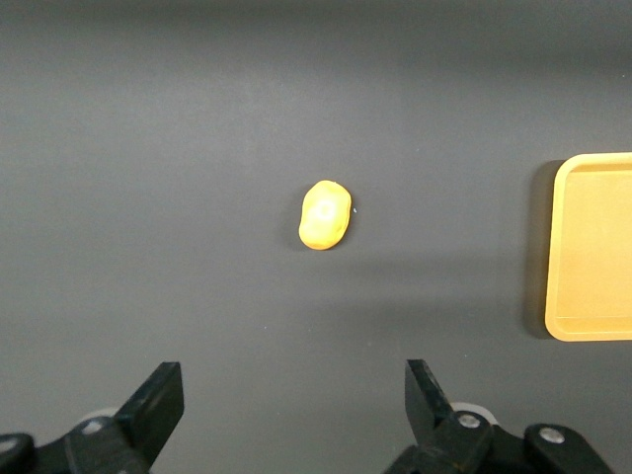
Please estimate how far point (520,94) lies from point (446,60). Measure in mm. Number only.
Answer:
112
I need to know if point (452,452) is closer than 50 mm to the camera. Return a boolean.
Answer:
False
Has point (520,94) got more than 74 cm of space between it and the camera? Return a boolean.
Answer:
False
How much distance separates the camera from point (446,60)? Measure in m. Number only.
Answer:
0.514
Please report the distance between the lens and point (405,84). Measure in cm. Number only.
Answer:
52.0
